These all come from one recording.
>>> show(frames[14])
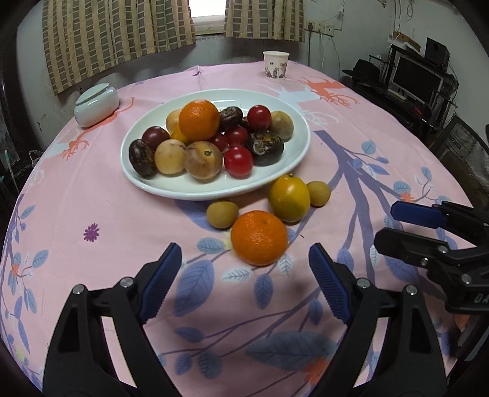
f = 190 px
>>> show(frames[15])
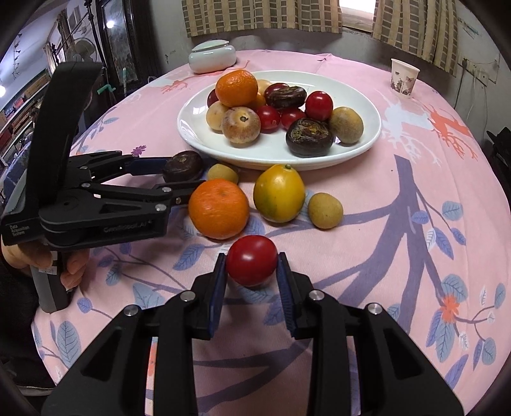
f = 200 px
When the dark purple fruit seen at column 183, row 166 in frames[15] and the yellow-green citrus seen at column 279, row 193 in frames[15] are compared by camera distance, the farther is the dark purple fruit.
